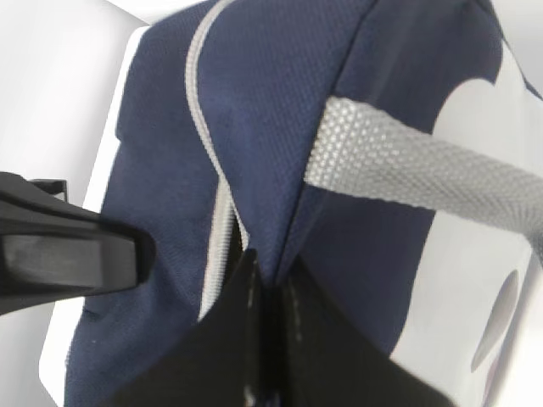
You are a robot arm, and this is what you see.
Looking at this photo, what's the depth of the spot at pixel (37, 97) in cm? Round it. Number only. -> 65
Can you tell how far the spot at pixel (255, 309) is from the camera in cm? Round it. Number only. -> 9
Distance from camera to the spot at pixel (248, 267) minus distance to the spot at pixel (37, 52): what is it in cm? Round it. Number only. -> -53
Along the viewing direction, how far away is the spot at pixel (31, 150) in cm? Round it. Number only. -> 67
